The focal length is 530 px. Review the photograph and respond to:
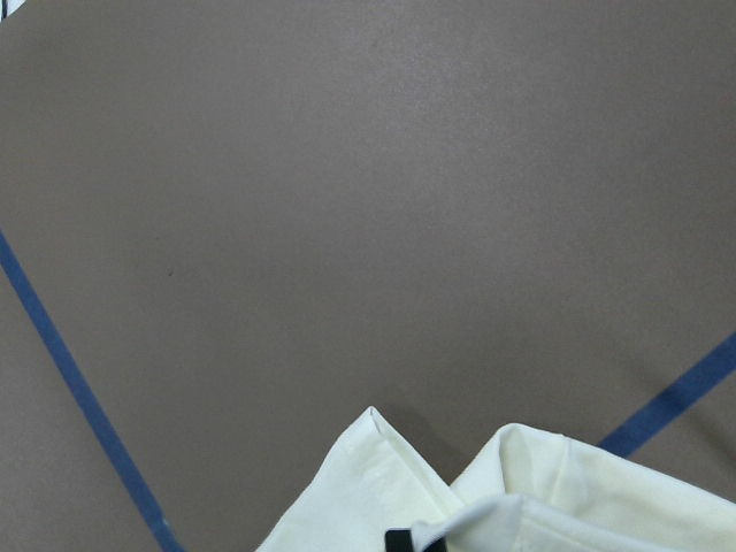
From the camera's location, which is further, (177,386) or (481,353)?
(177,386)

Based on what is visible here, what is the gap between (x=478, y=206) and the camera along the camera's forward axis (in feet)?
0.765

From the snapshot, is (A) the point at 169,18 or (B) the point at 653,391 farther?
(A) the point at 169,18

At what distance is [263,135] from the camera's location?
27.0 centimetres

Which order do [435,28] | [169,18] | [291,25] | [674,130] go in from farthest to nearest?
[169,18] → [291,25] → [435,28] → [674,130]

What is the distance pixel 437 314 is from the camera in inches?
9.03

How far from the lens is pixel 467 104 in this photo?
0.243m

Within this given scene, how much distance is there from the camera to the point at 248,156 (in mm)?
270

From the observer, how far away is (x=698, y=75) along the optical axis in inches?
8.57

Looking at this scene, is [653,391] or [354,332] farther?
[354,332]

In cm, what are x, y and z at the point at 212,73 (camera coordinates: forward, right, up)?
(28.5, -8.4, 10.8)

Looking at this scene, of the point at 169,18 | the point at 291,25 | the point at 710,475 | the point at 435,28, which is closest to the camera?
the point at 710,475

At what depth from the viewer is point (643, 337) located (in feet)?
0.674

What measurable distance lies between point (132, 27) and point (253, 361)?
0.210 m

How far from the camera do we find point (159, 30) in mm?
301

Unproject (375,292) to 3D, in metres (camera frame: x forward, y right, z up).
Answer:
(0.239, 0.003, -0.008)

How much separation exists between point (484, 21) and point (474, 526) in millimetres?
215

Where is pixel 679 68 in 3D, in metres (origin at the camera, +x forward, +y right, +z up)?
(0.220, 0.129, 0.086)

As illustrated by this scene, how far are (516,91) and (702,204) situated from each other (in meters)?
0.089

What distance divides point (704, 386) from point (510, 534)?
0.091 meters

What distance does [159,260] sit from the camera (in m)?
0.273

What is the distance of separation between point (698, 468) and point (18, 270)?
0.340 meters

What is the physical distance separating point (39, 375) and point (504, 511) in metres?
0.244
